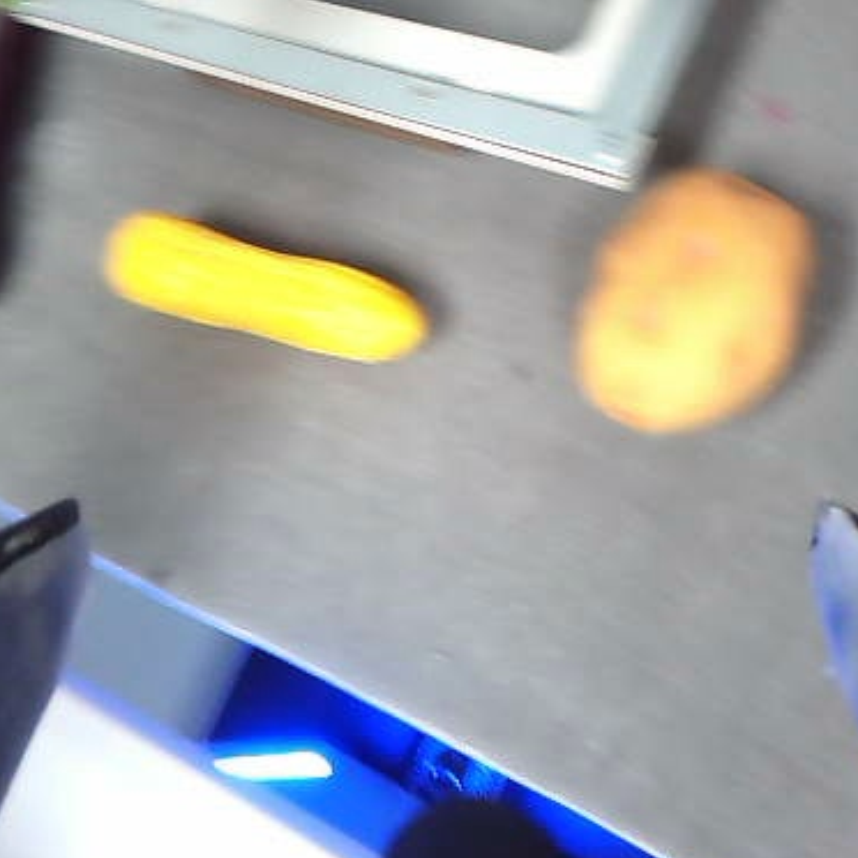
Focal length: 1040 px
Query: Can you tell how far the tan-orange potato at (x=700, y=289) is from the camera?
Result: I'd say 31.1 cm.
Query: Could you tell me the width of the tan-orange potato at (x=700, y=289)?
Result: Around 6.5 cm, I'd say.
